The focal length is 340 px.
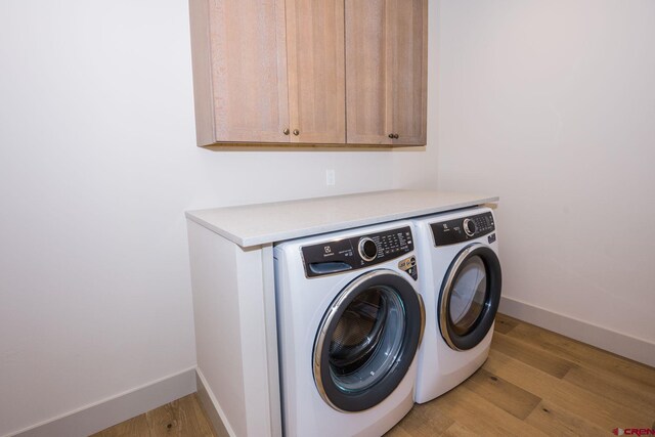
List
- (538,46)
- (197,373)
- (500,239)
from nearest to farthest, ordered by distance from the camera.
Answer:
(197,373) → (538,46) → (500,239)

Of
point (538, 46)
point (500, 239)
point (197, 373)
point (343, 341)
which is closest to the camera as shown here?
point (343, 341)

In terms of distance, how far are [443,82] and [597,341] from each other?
202cm

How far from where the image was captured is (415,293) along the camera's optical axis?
1348mm

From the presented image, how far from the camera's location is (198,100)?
154cm

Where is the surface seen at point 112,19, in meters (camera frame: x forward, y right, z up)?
(1.38, -0.88, 0.81)

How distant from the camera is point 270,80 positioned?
1.47m

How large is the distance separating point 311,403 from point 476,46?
8.13 ft

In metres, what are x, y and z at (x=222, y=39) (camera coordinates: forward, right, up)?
(1.35, -0.42, 0.72)

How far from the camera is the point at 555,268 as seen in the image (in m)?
2.15

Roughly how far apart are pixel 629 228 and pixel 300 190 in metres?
1.81

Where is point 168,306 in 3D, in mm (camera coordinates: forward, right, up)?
(1633, -770, -426)

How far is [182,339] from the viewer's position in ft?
5.55

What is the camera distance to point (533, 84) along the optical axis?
210 cm

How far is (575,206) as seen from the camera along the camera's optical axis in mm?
2002

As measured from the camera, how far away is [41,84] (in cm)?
127

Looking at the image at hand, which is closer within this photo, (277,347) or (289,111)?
(277,347)

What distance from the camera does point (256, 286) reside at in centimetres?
111

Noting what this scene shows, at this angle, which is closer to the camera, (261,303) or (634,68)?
(261,303)

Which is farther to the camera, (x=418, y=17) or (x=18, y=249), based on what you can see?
(x=418, y=17)

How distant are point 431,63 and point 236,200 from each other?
6.16 ft

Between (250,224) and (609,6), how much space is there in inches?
84.7

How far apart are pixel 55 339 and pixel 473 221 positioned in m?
1.90
